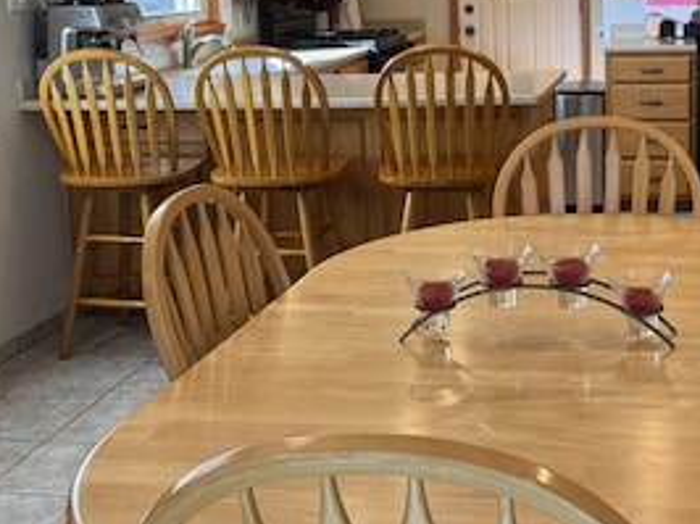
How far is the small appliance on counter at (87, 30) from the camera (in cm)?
381.1
